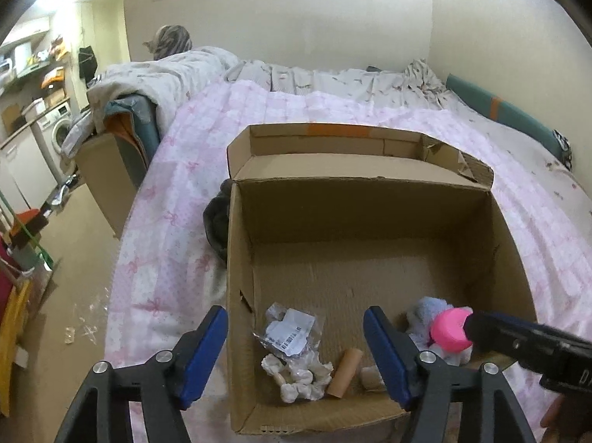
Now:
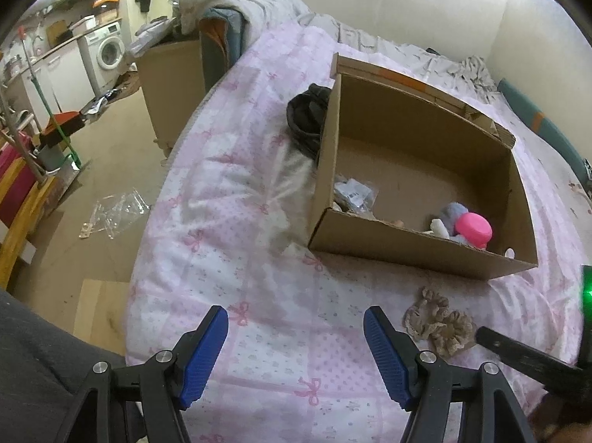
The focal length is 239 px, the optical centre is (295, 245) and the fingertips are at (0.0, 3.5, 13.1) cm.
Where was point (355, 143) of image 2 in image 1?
[288, 250]
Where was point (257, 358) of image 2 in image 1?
out of view
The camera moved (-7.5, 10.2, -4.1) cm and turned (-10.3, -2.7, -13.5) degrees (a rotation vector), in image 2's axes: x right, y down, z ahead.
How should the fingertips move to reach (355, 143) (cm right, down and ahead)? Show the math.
Same point in image 1: (288, 250)
Lens distortion: too large to triangulate
Depth ≈ 31.0 cm
Right of the camera ≈ 8.4 cm
Down from the camera ≈ -14.5 cm
Offset = (right, down, depth) - fingertips = (8.4, -14.5, 31.0) - (0.0, 3.5, 13.1) = (8.4, -18.0, 17.9) cm
If I closed now, would that point be between the fingertips? no
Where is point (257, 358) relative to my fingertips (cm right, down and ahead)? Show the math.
Same point in image 1: out of view, so can't triangulate
Depth ≈ 18.2 cm
Right of the camera ≈ -3.2 cm
Down from the camera ≈ 9.4 cm
Offset = (right, down, depth) - fingertips = (-3.2, 9.4, 18.2) - (0.0, 3.5, 13.1) = (-3.2, 5.9, 5.1) cm
If I closed now, would that point be between the fingertips? no
